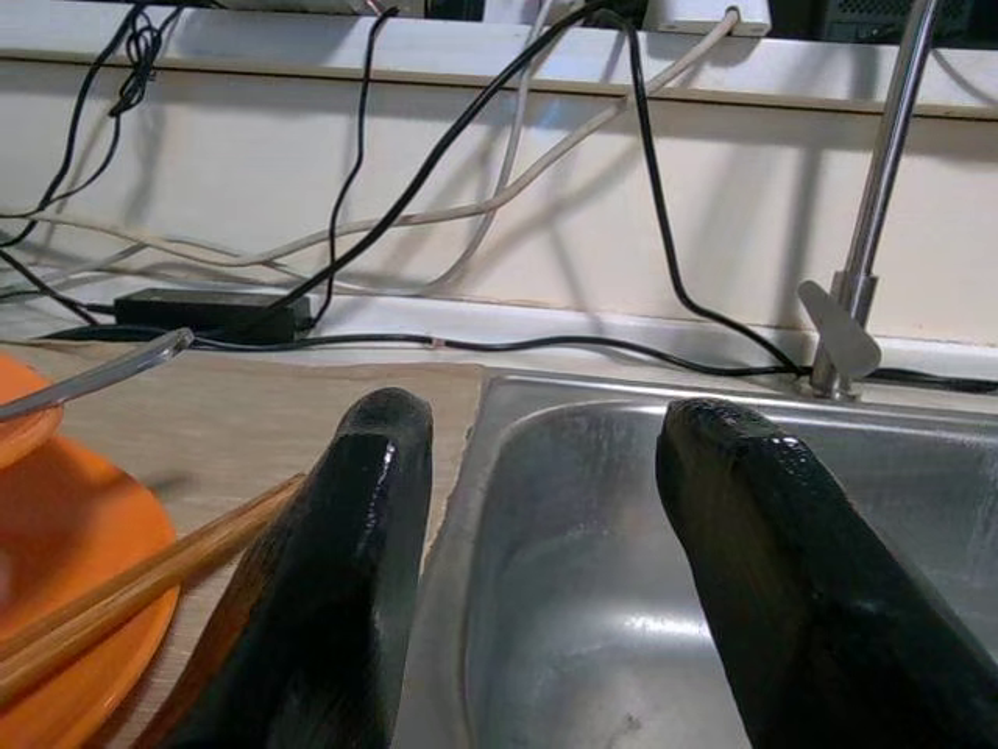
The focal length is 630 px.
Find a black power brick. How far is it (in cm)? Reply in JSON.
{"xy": [212, 312], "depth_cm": 46.3}
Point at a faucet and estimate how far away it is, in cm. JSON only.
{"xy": [847, 358], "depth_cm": 41.0}
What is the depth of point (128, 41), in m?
0.441
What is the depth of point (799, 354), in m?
0.485
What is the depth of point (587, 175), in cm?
47.9
